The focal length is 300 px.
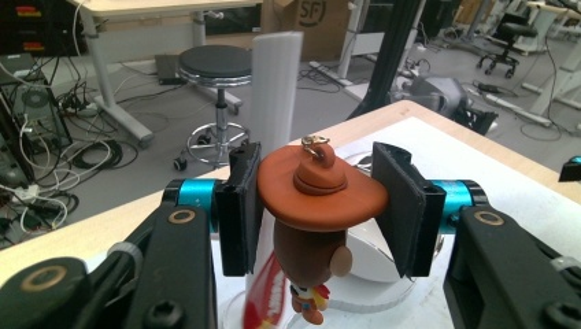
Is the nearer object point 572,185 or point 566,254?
point 566,254

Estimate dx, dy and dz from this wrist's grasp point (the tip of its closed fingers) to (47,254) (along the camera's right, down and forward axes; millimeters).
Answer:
(-265, 89, 197)

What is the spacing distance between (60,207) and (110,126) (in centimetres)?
57.3

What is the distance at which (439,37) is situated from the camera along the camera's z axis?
3.76 metres

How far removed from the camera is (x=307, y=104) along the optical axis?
2046 millimetres

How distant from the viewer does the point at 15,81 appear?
1.13 metres

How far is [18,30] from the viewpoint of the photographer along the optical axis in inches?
72.96

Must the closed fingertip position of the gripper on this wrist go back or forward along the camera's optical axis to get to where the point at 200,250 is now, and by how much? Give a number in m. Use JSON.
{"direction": "back", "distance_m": 0.051}

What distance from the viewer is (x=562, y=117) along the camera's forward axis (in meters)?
2.51

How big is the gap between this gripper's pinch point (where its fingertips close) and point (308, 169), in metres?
0.02

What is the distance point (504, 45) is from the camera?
3492 millimetres

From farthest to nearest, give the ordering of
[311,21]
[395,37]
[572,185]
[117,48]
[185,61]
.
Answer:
[311,21]
[117,48]
[395,37]
[185,61]
[572,185]

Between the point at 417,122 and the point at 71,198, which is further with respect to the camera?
the point at 71,198

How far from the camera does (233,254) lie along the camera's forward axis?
3.30 inches

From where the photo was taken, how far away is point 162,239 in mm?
65

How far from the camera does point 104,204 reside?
1145 millimetres

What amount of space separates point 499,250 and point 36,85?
5.170ft

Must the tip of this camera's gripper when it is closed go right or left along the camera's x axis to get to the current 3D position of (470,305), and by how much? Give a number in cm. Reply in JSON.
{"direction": "right", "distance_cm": 3.2}

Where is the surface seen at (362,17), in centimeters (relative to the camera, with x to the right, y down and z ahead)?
(54.1, -108.4, 218.7)

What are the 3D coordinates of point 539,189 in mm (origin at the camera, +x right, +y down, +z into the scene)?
(435, 46, 512)

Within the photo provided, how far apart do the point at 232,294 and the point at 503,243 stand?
269 mm

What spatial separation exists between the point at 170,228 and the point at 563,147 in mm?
2831

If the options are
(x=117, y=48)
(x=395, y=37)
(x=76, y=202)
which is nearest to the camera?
(x=76, y=202)

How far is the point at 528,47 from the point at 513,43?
0.67m

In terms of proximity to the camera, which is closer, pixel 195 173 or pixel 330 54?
pixel 195 173

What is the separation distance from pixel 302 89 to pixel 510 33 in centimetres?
249.1

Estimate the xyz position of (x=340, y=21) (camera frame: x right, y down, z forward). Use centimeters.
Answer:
(43.3, -120.5, 250.3)
